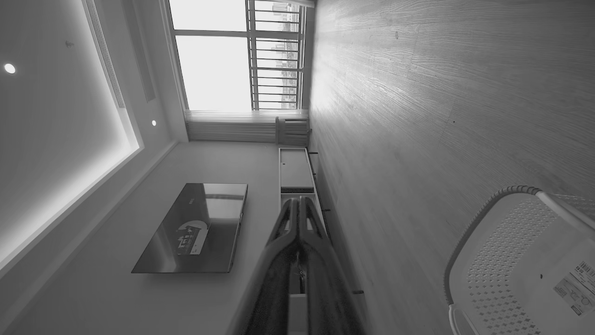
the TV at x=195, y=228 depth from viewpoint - 2.01 meters
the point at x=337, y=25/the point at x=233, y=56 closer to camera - the point at x=337, y=25
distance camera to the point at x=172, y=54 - 3.20 meters
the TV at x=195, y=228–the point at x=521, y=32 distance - 2.22 meters
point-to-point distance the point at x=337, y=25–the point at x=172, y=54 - 2.51 meters
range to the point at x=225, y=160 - 3.32 meters
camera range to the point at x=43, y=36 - 1.75 meters
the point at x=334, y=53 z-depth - 2.05 meters
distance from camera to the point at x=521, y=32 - 0.45 meters
